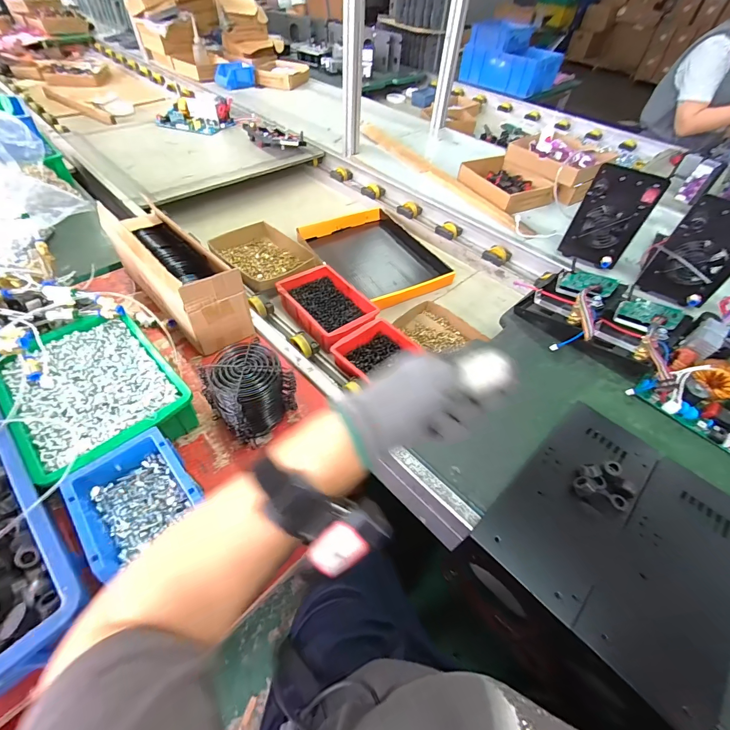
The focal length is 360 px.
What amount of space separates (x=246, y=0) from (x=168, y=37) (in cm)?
38.8

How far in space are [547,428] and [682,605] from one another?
0.767ft

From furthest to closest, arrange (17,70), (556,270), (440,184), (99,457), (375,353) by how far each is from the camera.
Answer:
(17,70)
(440,184)
(556,270)
(375,353)
(99,457)

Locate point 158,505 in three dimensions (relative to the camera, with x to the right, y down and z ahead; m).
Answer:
(-0.241, 0.163, 0.418)

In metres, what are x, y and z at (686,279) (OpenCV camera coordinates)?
(0.628, -0.166, 0.703)

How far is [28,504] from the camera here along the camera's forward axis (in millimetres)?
366

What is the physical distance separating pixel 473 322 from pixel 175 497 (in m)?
0.630

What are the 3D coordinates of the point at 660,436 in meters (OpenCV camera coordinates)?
(0.439, 0.106, 0.535)

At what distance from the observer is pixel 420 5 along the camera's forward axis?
5.661 ft

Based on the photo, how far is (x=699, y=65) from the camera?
1307 millimetres

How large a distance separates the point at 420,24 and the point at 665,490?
225.9 centimetres

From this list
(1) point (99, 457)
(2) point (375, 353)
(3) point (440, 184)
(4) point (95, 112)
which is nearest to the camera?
(1) point (99, 457)

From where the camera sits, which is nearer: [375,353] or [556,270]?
[375,353]

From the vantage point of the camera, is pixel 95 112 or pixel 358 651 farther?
pixel 95 112

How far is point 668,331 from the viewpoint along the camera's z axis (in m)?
0.628

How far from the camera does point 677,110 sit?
136.6cm

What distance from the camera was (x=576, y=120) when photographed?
159.6 cm

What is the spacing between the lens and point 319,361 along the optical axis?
66.4cm

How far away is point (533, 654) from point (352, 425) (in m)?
0.437

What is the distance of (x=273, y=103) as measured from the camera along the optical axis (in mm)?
1447

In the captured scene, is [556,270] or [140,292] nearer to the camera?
[140,292]

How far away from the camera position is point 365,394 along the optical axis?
265 millimetres

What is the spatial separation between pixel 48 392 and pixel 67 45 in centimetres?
252.6
